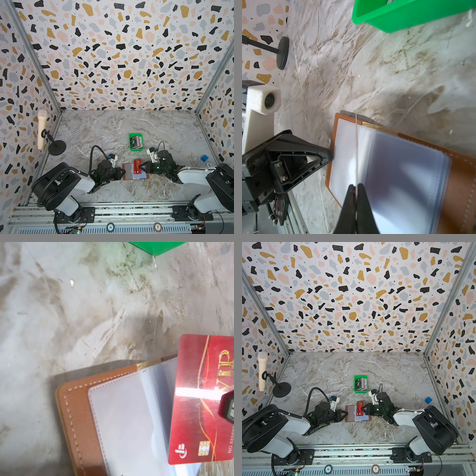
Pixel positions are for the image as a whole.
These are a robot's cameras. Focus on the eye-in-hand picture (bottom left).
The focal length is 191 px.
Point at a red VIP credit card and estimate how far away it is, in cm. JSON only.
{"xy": [209, 392], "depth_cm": 13.1}
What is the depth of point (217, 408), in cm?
13.4
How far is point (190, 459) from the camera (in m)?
0.14
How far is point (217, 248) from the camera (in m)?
0.38
